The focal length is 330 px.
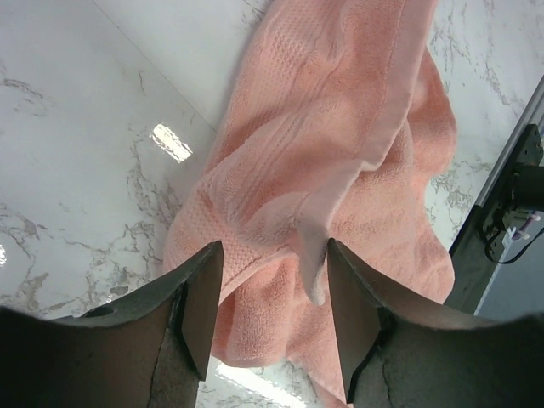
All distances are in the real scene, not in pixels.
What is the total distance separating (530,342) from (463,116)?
0.427 metres

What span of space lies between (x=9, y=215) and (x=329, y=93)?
0.653ft

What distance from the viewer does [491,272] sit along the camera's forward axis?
0.483 m

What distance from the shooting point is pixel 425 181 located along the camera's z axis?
0.333m

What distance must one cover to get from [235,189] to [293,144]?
0.051m

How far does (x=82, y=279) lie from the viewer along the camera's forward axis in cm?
18.8

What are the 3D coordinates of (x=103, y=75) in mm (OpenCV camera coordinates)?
(-95, -71, 181)

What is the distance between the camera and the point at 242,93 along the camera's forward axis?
213 millimetres

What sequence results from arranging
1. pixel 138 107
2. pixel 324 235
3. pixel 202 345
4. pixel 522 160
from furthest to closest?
pixel 522 160 > pixel 138 107 > pixel 324 235 > pixel 202 345

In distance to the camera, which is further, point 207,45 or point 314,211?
point 207,45

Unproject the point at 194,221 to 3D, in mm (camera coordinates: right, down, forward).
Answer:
(-50, 10, 200)

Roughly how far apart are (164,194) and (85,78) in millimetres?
76

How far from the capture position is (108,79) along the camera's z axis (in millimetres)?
182

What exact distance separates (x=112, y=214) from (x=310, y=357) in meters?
0.194

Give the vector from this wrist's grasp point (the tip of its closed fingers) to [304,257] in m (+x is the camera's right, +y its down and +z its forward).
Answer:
(0.015, 0.007, 0.014)

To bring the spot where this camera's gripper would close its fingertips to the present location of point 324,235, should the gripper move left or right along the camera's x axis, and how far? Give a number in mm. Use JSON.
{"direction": "right", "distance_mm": 23}

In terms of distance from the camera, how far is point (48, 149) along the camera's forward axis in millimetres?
171

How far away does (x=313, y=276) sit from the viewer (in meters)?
0.157

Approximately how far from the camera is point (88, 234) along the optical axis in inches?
7.37

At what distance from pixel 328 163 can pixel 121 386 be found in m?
0.188

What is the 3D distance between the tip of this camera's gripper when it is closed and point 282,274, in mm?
91

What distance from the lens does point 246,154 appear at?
0.665ft

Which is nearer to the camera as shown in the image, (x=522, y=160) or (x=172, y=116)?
(x=172, y=116)

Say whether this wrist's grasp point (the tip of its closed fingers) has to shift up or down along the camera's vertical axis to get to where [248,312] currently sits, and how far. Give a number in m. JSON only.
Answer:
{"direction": "down", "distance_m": 0.050}

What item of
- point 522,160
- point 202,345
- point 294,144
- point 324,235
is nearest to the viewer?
point 202,345

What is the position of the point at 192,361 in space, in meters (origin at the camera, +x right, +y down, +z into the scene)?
(-0.025, 0.046, 0.097)

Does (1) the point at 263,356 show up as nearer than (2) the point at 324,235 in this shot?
No
